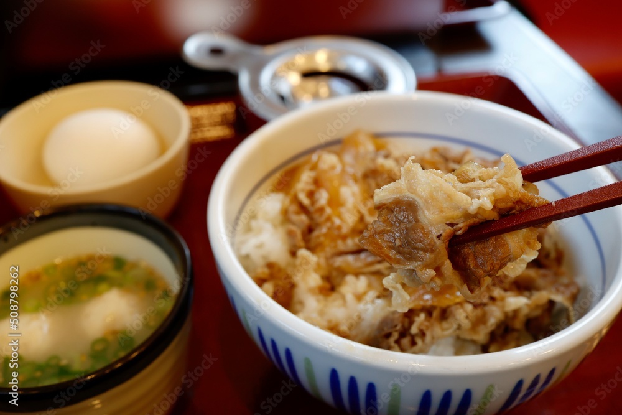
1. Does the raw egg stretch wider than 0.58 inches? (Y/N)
Y
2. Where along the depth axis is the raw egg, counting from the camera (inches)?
13.0 inches
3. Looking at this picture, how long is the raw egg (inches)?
2.2 inches
